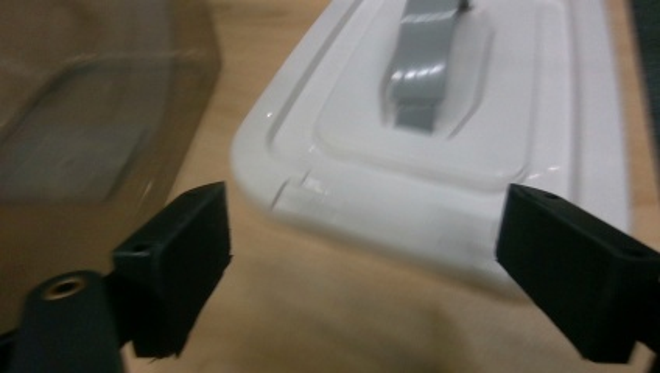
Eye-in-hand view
How far is the bin at (86, 117) from where the picture was taken (inches)? Leave out the unit. 8.0
If I'm looking through this camera, how far away is the lid at (467, 117) (inches)? Leave out the unit. 7.0
Along the viewing direction, how far away is the point at (582, 254) (inches)? Leave out the unit. 2.6
I want to know how far the point at (145, 84) is from the camera. Report lengths in inches. Leave out the unit. 8.6
For the point at (587, 278) and the point at (274, 75), which is farther from the camera? point at (274, 75)
Is it the point at (537, 78) or the point at (245, 199) that's closer to the camera? point at (245, 199)
What is the true 3D distance from the point at (274, 75) to the point at (245, 199) (inches)? Leave out the unit. 3.7
Check whether the distance from the camera to the point at (313, 190) exceeds 10 inches. no
